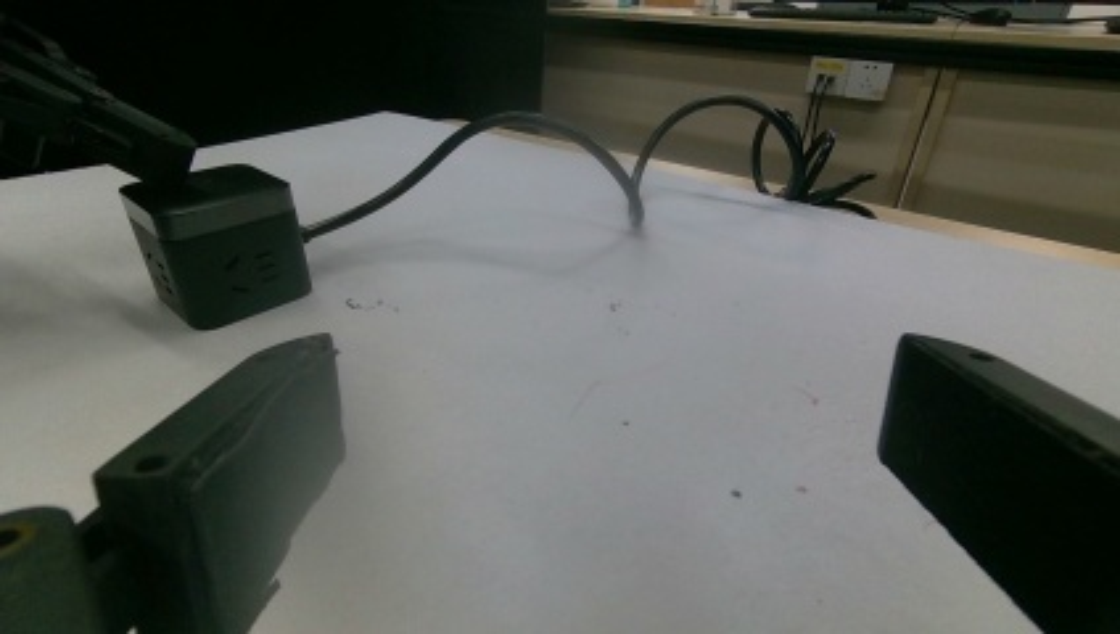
Q1. How wide should I open the fingers to get around the black cube-shaped power socket in centimetres?
A1. Around 7.0 cm, I'd say.

Q2. Given the wall outlet and the black cube-shaped power socket, return the one closer to the camera.
A2. The black cube-shaped power socket is nearer the lens.

Q3. What depth does the camera see the coil at in centimetres?
A3. Its depth is about 43.0 cm.

